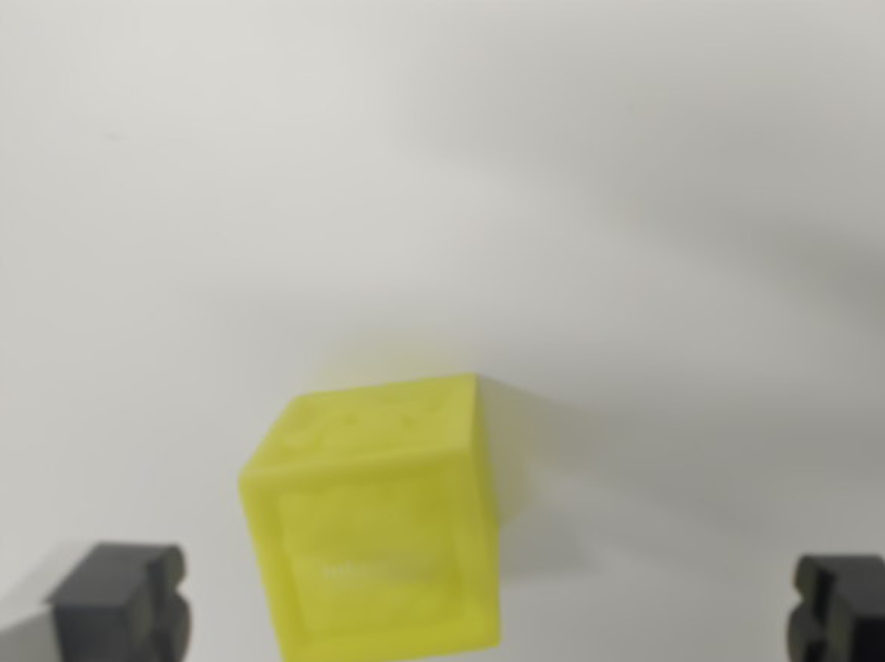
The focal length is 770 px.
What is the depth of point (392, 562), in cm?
18.5
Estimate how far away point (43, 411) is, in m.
0.224
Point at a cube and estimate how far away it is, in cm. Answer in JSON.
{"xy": [367, 495], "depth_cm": 18.1}
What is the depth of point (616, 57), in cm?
19.9
